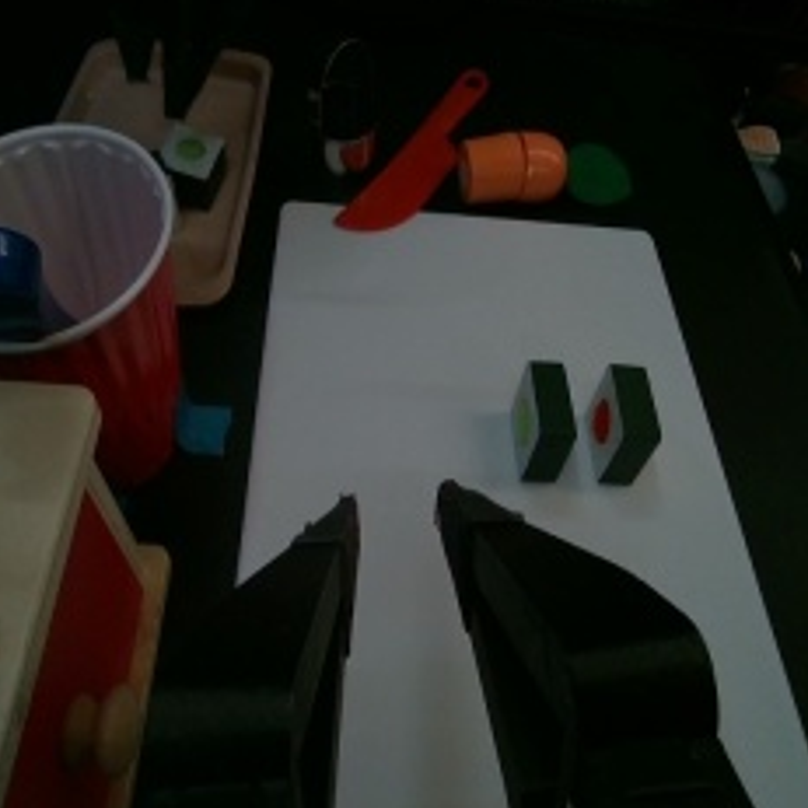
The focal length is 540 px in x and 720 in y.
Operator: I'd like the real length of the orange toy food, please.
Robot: Around 7.4 cm.
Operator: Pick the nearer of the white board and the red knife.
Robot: The white board.
